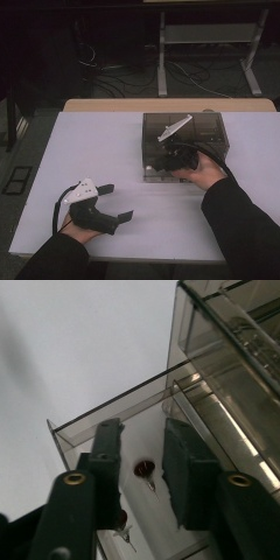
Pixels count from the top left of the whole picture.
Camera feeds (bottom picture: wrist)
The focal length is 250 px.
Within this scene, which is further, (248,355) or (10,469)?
(10,469)

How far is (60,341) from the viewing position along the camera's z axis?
0.716 ft

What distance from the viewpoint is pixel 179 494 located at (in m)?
0.082

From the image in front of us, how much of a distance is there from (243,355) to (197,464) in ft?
0.121

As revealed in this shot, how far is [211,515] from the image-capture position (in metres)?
0.076

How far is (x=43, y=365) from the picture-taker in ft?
0.685

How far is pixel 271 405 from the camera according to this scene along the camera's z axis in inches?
3.20

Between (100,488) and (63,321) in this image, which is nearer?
(100,488)

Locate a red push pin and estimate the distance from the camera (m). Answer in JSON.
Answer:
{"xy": [145, 468], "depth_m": 0.171}

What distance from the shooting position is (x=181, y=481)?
0.080 metres

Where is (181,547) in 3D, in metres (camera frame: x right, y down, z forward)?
(0.024, 0.075, 0.152)

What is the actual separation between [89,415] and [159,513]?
0.274 ft

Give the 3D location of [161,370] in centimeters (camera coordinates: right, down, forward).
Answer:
(1.6, -3.9, 20.1)

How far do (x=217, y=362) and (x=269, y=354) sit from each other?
2.1cm

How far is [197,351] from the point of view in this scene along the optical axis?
0.354ft

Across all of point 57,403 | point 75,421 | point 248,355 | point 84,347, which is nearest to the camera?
point 248,355

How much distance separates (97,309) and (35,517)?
8.28 inches

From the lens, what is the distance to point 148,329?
0.218 meters
